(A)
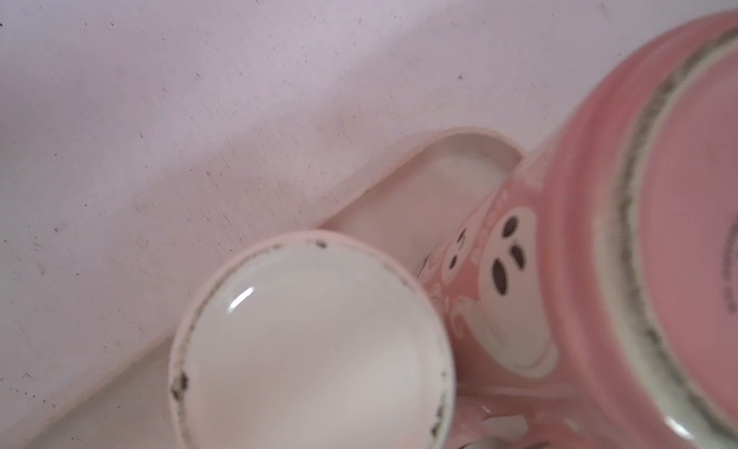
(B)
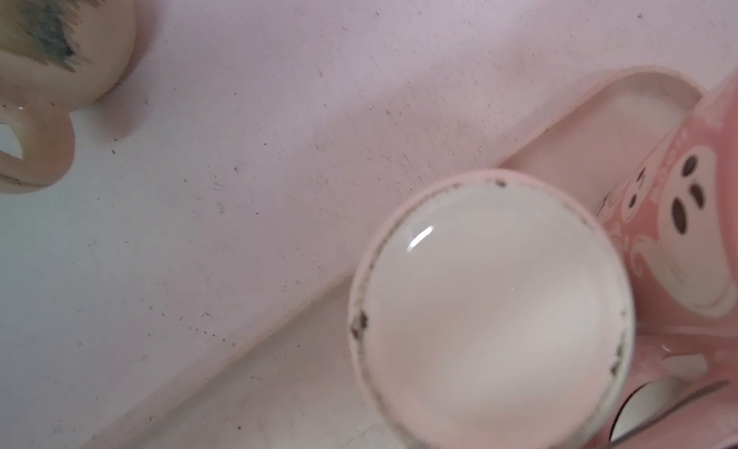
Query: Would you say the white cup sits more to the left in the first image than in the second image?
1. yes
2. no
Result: 1. yes
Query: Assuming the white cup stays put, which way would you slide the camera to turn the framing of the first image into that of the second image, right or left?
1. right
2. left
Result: 2. left
